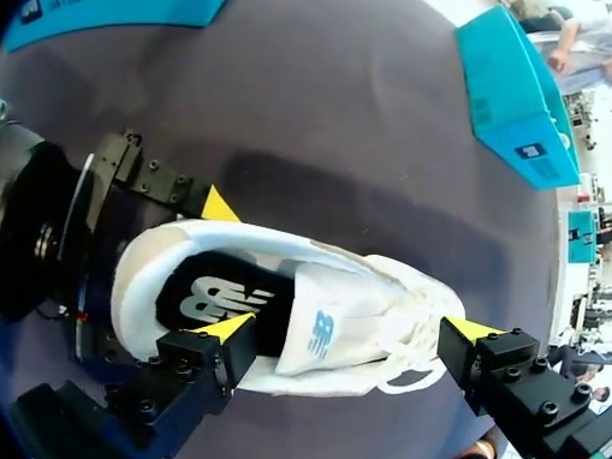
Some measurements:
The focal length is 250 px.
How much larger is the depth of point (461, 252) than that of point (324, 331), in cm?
18.1
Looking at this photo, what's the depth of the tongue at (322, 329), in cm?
11.2
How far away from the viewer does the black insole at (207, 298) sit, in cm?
14.5
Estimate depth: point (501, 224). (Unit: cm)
34.7
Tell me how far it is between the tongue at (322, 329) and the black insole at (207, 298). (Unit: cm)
7.7
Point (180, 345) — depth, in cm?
7.0
